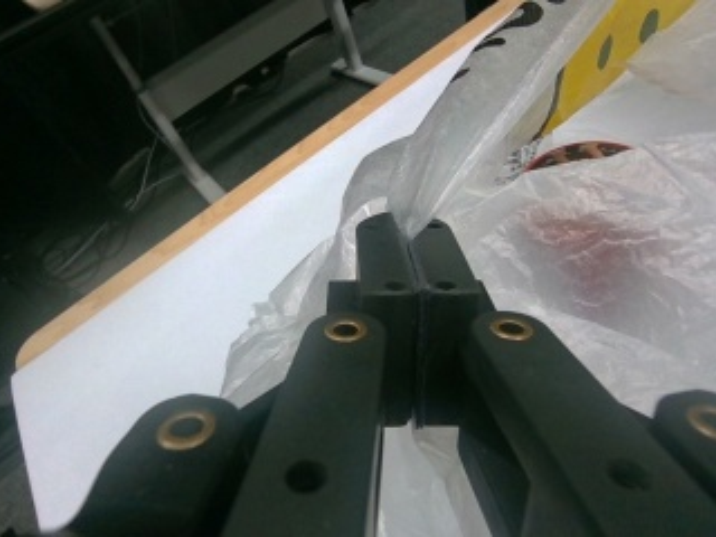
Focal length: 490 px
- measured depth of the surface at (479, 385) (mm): 73
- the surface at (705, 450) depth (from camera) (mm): 54
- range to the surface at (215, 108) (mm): 2061
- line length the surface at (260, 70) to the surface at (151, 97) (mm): 700
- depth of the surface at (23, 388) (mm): 365
